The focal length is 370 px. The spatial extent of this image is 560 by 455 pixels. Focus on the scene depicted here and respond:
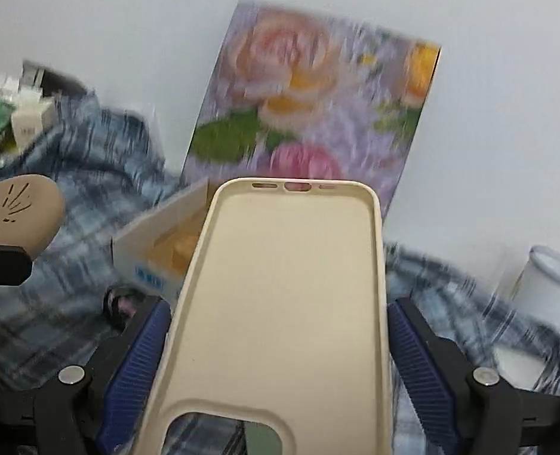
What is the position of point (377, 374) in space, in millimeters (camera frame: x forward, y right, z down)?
(105, 30, 46)

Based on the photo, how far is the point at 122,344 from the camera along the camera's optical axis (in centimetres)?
8.7

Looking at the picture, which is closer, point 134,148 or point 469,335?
point 469,335

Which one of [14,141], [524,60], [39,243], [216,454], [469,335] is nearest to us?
[39,243]

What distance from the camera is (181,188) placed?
48.0 cm

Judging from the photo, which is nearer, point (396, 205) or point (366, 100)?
point (366, 100)

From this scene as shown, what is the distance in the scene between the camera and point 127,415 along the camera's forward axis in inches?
2.97

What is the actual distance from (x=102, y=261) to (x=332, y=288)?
0.285 m

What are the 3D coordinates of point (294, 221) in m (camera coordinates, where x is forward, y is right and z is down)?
(0.149, 0.006, -0.002)

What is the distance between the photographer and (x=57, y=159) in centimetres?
44.3

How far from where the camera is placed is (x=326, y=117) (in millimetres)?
458

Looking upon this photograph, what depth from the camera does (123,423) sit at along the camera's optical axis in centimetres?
7.2

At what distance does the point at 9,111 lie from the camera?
43.4 centimetres

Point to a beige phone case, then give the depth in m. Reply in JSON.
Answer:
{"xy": [282, 344], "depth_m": 0.112}

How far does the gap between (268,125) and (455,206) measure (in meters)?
0.294

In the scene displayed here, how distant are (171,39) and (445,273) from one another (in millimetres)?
543

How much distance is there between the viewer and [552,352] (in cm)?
33.9

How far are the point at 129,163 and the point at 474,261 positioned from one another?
533 mm
